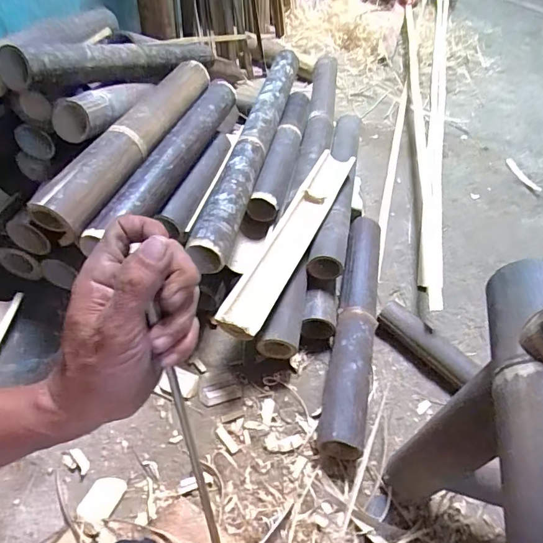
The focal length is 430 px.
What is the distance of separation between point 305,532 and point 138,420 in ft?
0.92

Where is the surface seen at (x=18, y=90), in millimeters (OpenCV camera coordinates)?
(-345, -247, 586)

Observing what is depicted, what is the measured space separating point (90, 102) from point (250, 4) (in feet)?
4.61

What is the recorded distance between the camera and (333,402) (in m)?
0.63

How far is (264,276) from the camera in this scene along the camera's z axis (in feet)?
2.40

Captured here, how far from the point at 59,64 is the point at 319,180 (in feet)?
1.52

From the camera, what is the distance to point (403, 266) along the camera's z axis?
90.0cm

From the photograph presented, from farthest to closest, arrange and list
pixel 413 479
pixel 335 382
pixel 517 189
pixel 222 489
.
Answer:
1. pixel 517 189
2. pixel 335 382
3. pixel 222 489
4. pixel 413 479

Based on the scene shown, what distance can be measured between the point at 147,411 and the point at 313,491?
0.27m

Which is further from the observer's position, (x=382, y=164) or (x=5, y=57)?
(x=382, y=164)

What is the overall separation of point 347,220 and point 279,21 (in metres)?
1.36

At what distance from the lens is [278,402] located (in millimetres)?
674

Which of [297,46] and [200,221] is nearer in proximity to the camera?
[200,221]

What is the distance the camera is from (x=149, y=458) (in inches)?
23.62

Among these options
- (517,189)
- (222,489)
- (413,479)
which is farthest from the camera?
(517,189)

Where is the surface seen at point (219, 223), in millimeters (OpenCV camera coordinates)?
(-79, -71, 644)

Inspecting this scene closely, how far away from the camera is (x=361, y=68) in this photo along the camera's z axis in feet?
4.76

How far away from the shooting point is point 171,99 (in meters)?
0.78

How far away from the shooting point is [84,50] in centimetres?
67.8

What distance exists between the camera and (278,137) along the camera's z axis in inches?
35.12

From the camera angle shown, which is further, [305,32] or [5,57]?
[305,32]

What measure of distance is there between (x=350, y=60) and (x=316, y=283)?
41.45 inches

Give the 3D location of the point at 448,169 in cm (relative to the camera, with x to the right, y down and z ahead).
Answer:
(46.7, -26.9, 113.0)
